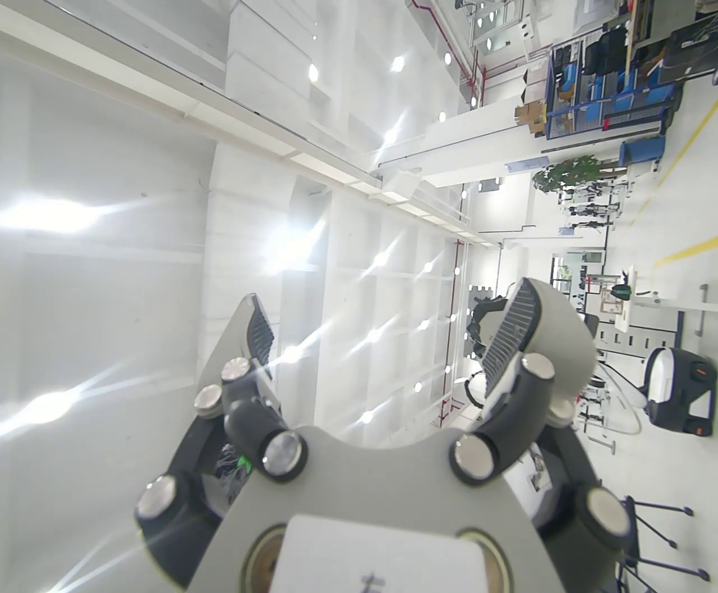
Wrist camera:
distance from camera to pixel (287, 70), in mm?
about 2931 mm
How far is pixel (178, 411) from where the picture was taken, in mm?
about 3027 mm
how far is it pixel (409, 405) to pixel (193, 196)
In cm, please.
about 651.1 cm
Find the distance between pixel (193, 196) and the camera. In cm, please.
about 288.1 cm
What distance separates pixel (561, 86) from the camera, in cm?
about 313.3 cm
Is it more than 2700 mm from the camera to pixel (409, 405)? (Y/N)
Y
